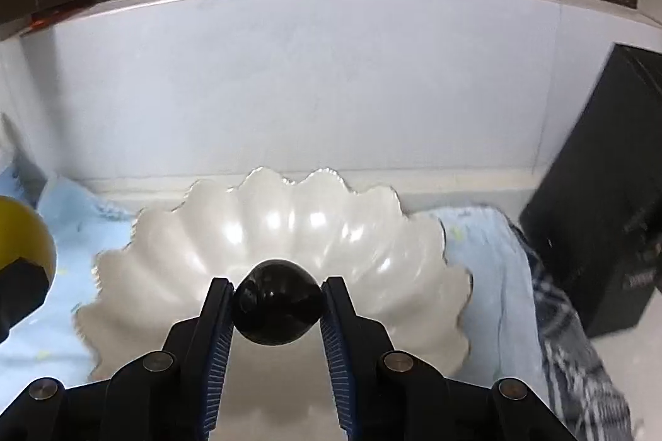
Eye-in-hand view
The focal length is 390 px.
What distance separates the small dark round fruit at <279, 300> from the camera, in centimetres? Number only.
11.0
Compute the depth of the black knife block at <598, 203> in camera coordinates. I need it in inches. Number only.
8.9
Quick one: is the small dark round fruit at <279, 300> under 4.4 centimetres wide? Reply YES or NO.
YES.
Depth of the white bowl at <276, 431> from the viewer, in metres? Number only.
0.214
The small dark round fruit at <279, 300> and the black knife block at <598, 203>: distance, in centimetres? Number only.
27.5
